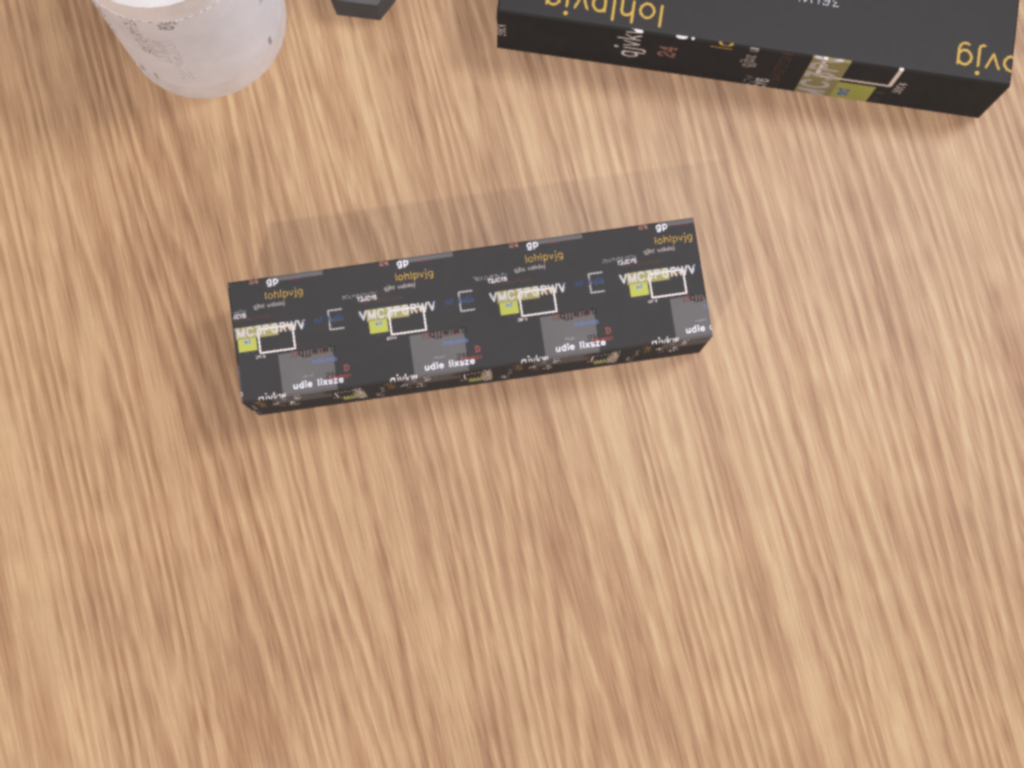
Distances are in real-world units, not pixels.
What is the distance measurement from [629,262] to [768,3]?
11.8 centimetres

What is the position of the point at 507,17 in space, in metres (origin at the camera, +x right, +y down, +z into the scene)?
(-0.002, -0.146, 0.605)

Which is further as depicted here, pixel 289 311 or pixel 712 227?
pixel 712 227

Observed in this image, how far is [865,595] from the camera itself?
61.1cm

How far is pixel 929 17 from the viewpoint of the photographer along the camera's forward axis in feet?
1.97

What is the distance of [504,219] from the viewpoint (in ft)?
2.07

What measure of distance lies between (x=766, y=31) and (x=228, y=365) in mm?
254

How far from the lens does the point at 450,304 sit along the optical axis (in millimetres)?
583

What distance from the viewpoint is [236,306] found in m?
0.58

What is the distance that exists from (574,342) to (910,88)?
175 millimetres

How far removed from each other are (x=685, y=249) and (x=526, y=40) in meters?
0.12

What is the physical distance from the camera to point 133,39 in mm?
578

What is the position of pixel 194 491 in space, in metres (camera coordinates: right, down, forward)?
(-0.128, 0.043, 0.615)

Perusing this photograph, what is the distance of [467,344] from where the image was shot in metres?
0.58

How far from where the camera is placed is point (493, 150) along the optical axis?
63.5cm

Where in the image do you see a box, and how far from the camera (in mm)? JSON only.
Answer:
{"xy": [469, 317], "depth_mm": 582}

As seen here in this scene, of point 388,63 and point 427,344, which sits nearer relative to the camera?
point 427,344
